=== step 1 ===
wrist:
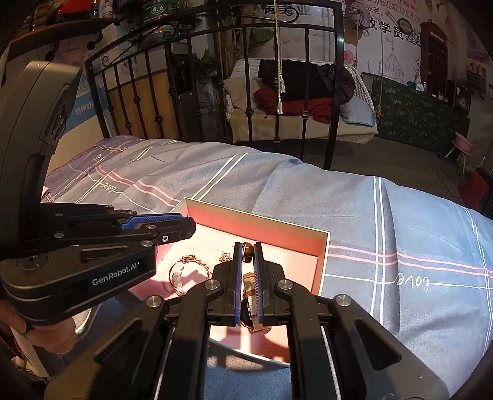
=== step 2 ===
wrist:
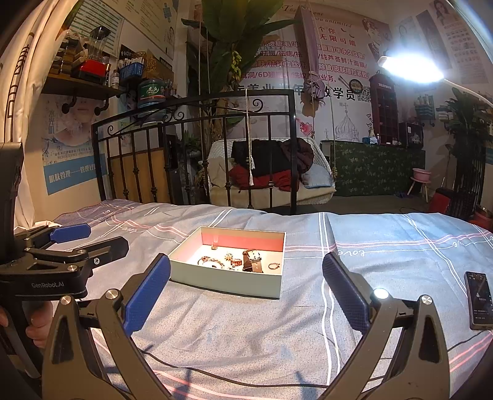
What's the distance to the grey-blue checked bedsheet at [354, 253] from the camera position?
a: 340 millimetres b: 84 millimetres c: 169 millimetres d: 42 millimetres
a
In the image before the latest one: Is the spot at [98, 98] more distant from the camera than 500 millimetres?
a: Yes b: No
a
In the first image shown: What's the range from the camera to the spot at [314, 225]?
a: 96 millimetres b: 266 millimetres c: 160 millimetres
b
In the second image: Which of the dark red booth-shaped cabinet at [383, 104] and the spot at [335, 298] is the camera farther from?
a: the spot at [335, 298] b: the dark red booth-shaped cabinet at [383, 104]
b
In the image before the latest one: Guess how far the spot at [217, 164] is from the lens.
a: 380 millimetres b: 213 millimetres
a
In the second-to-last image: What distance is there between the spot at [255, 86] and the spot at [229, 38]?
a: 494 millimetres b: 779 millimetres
b
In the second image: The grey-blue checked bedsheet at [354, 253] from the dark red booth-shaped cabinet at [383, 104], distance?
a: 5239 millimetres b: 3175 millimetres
b
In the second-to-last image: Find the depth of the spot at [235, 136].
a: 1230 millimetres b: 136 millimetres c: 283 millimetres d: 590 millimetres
a
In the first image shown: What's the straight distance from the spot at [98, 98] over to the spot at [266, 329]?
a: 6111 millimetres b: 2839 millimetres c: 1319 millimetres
c
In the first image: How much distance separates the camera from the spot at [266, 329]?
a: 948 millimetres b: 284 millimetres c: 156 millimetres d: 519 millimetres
c
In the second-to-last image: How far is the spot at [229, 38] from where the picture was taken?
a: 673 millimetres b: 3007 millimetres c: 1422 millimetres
c
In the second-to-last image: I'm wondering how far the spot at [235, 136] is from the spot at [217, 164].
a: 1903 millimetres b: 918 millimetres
b
